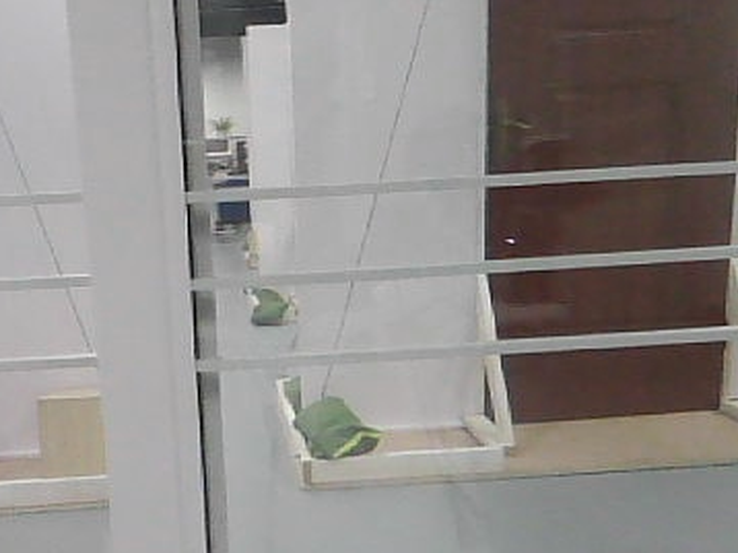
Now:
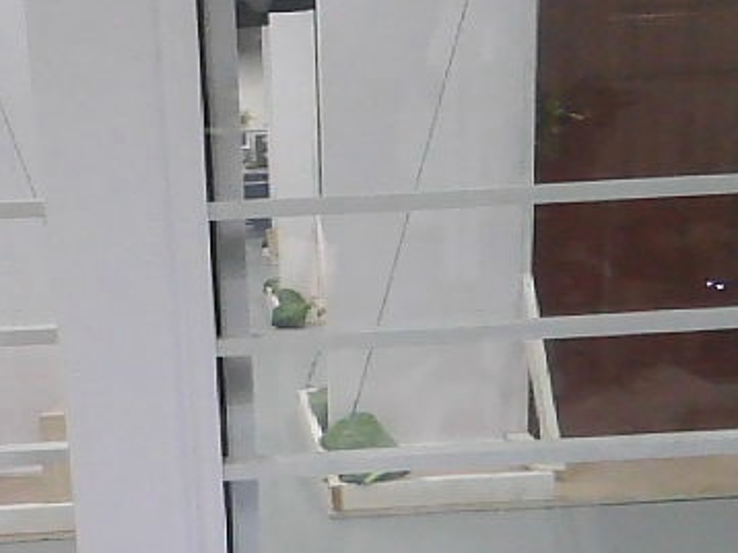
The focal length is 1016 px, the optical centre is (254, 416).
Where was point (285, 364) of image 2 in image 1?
[263, 356]
